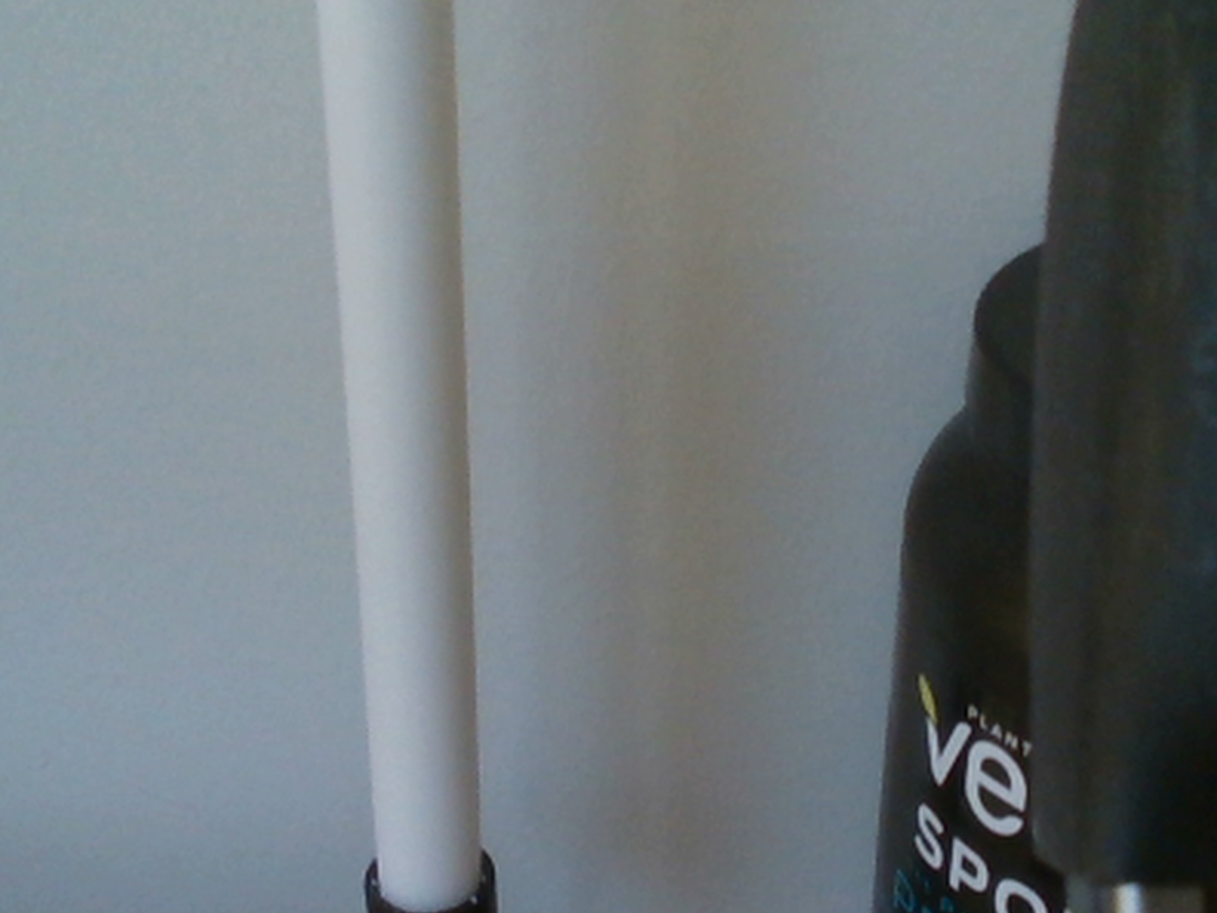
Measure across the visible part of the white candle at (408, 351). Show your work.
Actual size ≈ 2.0 cm
Edges: (344, 354), (461, 350)
Size in pixels = √((461 - 344)² + (354 - 350)²) = 117 px
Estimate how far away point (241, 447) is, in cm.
40.4
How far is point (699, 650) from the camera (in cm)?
43.2
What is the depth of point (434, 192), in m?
0.304
